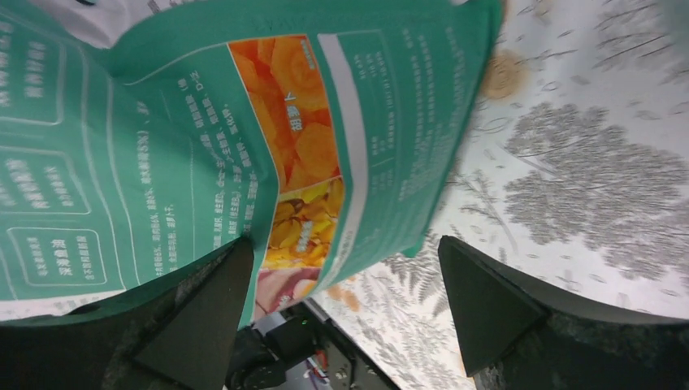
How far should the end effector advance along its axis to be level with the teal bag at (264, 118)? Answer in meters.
0.024

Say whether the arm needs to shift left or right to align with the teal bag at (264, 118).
left

